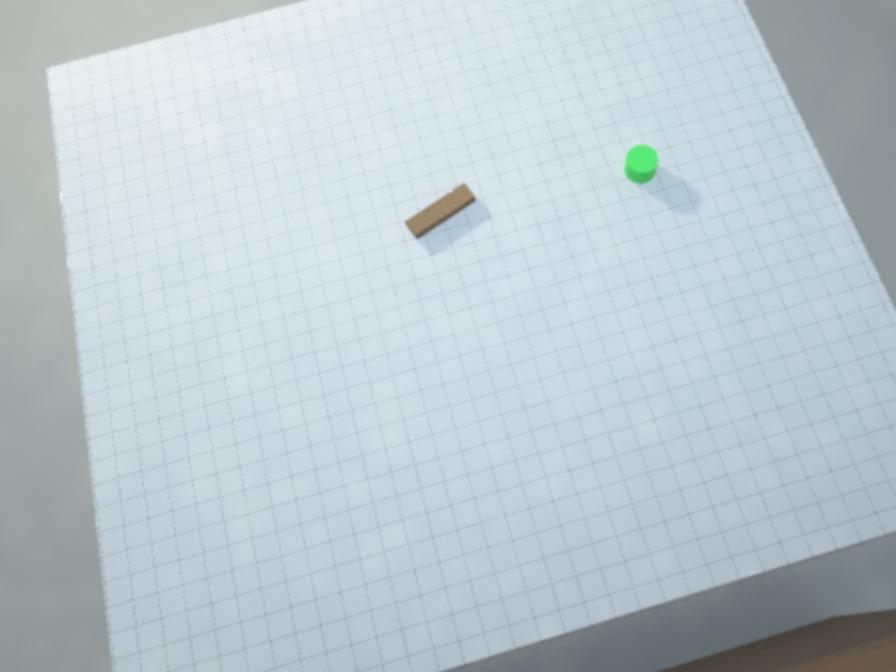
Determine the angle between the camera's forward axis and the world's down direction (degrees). 20
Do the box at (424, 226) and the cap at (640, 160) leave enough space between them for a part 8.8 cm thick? Yes.
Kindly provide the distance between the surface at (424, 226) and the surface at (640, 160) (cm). 23.3
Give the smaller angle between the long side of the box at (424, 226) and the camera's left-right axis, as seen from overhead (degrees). 35
